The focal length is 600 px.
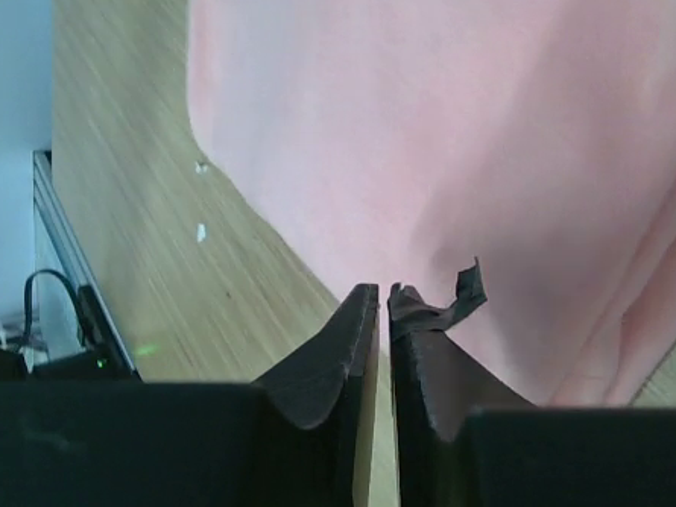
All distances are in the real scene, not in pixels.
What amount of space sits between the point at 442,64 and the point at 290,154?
82 mm

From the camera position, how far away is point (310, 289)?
0.941ft

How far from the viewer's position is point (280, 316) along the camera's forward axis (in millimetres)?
316

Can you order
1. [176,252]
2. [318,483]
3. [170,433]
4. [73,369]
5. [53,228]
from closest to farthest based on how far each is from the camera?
[170,433] < [318,483] < [176,252] < [73,369] < [53,228]

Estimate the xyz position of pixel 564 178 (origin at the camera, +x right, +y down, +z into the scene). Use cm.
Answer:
(5.2, -1.7, 13.3)

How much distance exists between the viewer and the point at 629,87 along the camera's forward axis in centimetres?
11.6

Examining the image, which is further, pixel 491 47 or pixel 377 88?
pixel 377 88

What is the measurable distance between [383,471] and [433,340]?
181 millimetres

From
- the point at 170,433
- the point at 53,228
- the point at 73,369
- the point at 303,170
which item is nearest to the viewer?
the point at 170,433

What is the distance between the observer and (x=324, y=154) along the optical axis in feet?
0.674

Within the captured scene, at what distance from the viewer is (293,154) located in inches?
8.71

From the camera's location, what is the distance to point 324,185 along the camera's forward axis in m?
0.208

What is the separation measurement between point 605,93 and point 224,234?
26.3 cm

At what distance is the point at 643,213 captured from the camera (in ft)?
0.400

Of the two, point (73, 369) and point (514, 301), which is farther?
point (73, 369)

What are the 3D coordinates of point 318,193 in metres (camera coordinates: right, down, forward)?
(-0.007, -0.021, 0.213)

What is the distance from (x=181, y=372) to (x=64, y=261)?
32.3 centimetres

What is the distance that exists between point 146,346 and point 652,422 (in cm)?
52.9

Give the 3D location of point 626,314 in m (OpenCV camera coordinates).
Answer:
(0.075, 0.016, 0.149)

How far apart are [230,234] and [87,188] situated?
301mm

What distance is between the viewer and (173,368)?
475 millimetres

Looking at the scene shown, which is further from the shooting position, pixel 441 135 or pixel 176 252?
pixel 176 252

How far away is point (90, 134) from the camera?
1.775 feet
